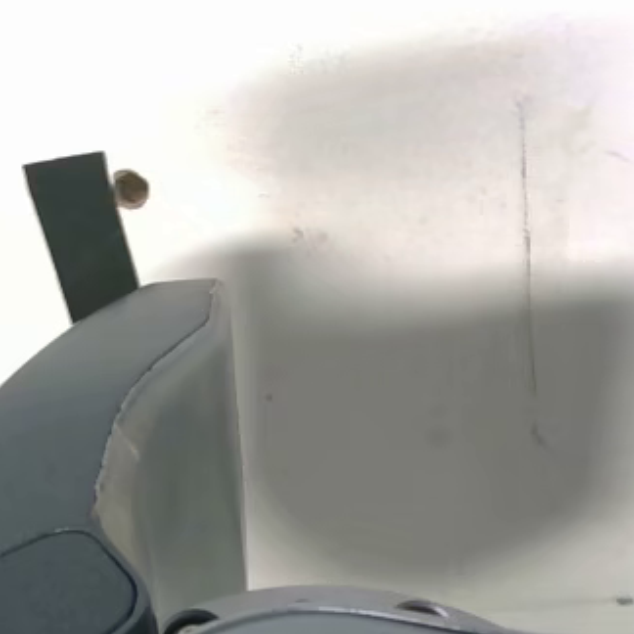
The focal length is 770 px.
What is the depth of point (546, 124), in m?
0.163
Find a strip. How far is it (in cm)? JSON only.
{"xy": [83, 237], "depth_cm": 18.5}
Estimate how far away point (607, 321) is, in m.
0.183
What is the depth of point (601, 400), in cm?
19.2
